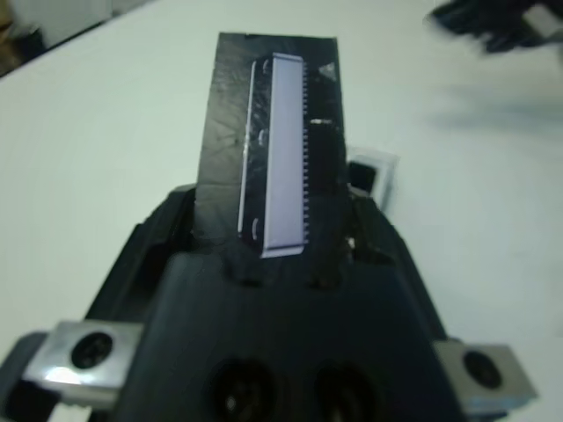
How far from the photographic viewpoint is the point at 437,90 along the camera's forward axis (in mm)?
348

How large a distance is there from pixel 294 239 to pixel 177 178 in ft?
0.704

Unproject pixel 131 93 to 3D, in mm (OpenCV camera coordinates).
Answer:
(-190, -168, 366)

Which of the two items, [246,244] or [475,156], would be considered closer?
[246,244]

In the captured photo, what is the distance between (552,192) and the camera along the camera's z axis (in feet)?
0.797

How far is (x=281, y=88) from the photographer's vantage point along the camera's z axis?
0.107m

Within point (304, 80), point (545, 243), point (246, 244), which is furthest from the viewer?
point (545, 243)

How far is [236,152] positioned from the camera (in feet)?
0.317

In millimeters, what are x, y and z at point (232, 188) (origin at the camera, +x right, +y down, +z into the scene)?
(-12, -8, 92)

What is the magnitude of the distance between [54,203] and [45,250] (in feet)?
0.178

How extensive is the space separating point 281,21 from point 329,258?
22.71 inches

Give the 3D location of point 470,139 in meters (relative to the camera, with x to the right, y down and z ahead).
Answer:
(0.228, -0.082, 0.289)

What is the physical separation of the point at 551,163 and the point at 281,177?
13.51 inches

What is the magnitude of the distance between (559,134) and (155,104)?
50.1 cm

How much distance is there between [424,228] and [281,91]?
187mm

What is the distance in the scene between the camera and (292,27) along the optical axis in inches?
19.14

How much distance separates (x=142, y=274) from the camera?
2.69 inches

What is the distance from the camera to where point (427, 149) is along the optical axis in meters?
0.282

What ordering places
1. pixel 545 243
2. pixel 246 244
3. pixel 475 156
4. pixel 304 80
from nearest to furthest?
pixel 246 244, pixel 304 80, pixel 545 243, pixel 475 156

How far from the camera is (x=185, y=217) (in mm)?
88

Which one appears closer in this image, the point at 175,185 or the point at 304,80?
the point at 304,80

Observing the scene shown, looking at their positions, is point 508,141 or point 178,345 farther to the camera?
point 508,141

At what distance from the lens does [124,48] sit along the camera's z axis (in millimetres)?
455
